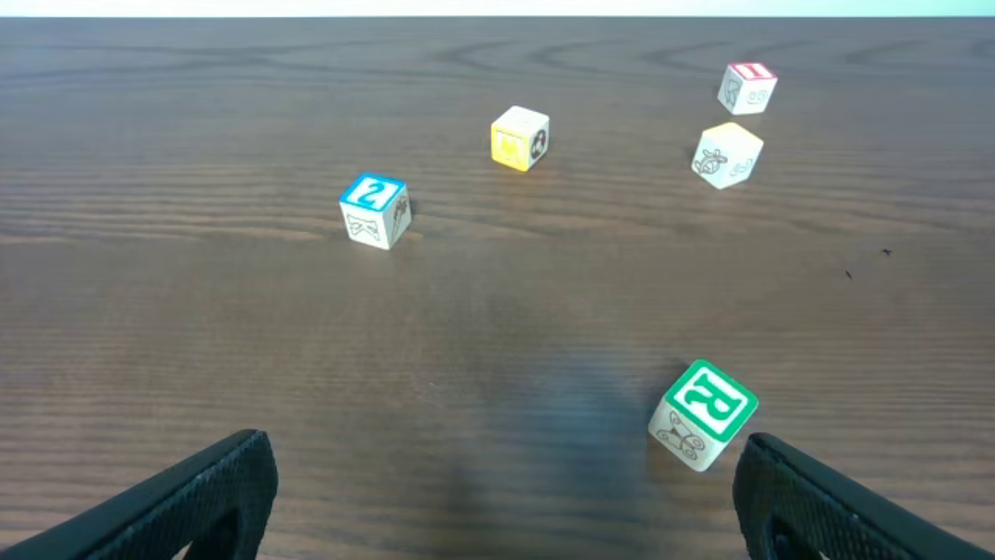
Operator: Determine whether the gripper is lined up with the green block located at (703,413) to a tolerance of 4.8 centimetres. Reply YES or NO.
Robot: NO.
Operator: How far must the jaws travel forward to reach the level of the green block located at (703,413), in centimetres? Digits only.
Robot: 8.8
